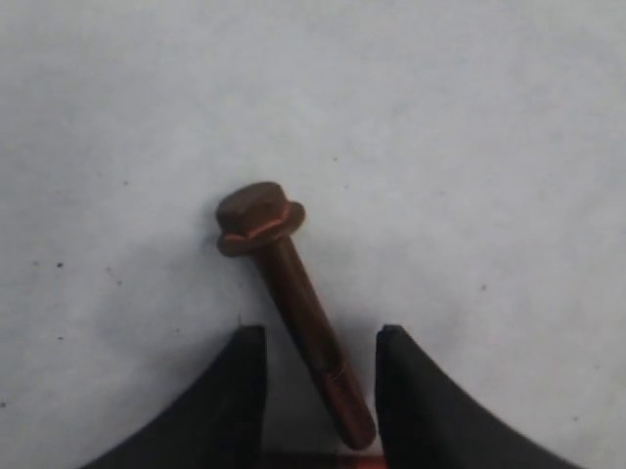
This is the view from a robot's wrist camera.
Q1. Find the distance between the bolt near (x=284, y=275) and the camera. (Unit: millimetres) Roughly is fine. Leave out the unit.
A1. 101

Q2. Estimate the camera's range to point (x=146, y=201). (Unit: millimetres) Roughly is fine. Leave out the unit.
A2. 98

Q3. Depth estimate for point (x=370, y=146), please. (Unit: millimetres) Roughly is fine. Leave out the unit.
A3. 109

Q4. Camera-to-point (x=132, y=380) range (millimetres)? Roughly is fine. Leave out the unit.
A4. 106

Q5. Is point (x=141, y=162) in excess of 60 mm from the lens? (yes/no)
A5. Yes.

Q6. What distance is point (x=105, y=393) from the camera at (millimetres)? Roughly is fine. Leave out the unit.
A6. 105

